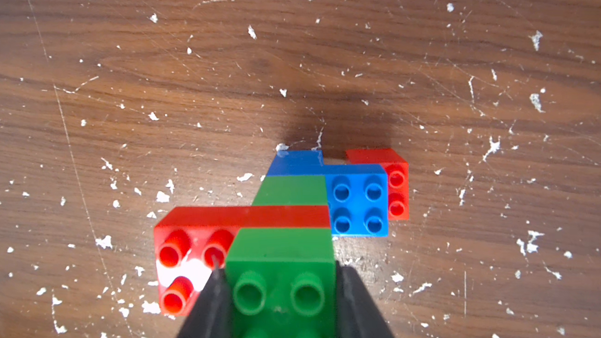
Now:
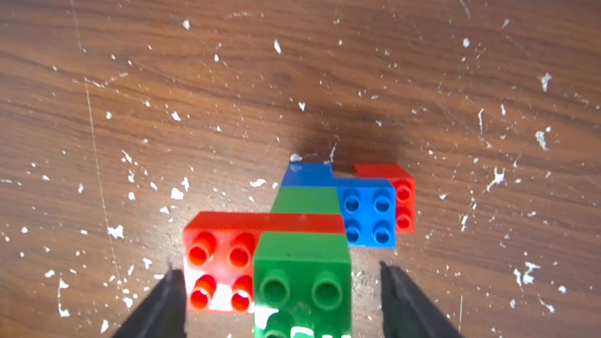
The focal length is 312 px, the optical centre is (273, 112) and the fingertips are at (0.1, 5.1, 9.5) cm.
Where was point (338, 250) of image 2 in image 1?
[319, 248]
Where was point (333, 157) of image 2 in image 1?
[321, 142]
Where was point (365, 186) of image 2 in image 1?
[355, 173]
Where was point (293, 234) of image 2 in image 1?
[272, 229]
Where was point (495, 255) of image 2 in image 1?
[497, 226]
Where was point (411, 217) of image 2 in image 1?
[405, 202]
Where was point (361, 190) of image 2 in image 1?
[352, 177]
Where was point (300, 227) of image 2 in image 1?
[281, 222]
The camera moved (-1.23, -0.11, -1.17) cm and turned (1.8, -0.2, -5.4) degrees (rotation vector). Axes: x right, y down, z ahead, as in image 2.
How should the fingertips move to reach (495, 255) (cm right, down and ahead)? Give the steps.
Same point in image 1: (497, 226)
Lens distortion: small
With the camera's turn undone = (497, 226) rotated by (-1.8, 0.2, 5.4) degrees = (489, 259)
Parallax in x = 489 - 495 = -6 px, too small to triangulate
Depth ≈ 21.5 cm
Right of the camera ≈ 15.3 cm
Down from the camera ≈ 9.2 cm
From the fingertips = (right, down, depth) - fingertips = (15.3, 9.2, 21.5) - (0.1, 5.1, 9.5) = (15.2, 4.1, 12.0) cm
Would closing now pinch that exact spot? no
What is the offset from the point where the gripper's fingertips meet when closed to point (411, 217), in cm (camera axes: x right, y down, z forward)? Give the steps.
Same point in image 1: (405, 202)
Lens distortion: small
With the camera's turn undone = (405, 202) rotated by (-1.8, 0.2, 5.4) degrees = (398, 225)
Parallax in x = 398 - 411 = -13 px
Pixels from centre = 398 - 273 = 125 px
Depth = (focal length * move right - pixels from centre * move ahead) / parallax = (312 * (-1.23) - 125 * (-1.17)) / (-13) = (-383.76 - (-146.25)) / (-13) = -237.51 / (-13) = 18.3 cm
Right of the camera ≈ 8.1 cm
Down from the camera ≈ 5.7 cm
From the fingertips = (right, down, depth) - fingertips = (8.1, 5.7, 18.3) - (0.1, 5.1, 9.5) = (8.0, 0.6, 8.8) cm
Would closing now pinch that exact spot? no
